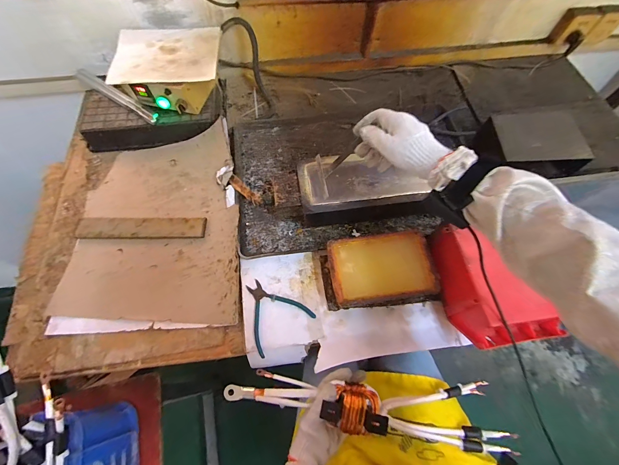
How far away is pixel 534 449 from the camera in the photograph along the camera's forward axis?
1.110 metres

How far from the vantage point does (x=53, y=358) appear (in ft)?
1.818

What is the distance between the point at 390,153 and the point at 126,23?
2.730 feet

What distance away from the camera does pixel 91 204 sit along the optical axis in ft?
2.326

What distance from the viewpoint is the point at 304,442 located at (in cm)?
44.4

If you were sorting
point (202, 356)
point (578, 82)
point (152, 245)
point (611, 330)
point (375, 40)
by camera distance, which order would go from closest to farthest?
point (611, 330)
point (202, 356)
point (152, 245)
point (375, 40)
point (578, 82)

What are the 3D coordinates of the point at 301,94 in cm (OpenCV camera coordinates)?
(-2.5, -42.4, 85.5)

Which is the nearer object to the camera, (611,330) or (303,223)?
(611,330)

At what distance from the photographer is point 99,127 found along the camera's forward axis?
0.732m

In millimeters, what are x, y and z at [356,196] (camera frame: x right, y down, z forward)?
(98, -75, 584)

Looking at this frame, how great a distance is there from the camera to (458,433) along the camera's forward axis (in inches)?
18.76

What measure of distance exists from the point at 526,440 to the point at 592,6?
1.563 m

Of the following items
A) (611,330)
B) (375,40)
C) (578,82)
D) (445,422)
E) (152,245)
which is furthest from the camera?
(578,82)

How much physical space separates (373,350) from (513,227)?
345 mm

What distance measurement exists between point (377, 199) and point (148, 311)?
54.4 cm

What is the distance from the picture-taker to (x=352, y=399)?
17.24 inches

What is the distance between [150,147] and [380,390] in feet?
2.748

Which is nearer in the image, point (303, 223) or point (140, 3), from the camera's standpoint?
point (303, 223)

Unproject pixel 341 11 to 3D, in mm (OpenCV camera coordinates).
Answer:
(87, -606, 764)

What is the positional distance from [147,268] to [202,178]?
254 mm

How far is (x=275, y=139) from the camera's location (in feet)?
2.508

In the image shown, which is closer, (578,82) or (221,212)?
(221,212)

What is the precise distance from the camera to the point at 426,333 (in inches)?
21.54
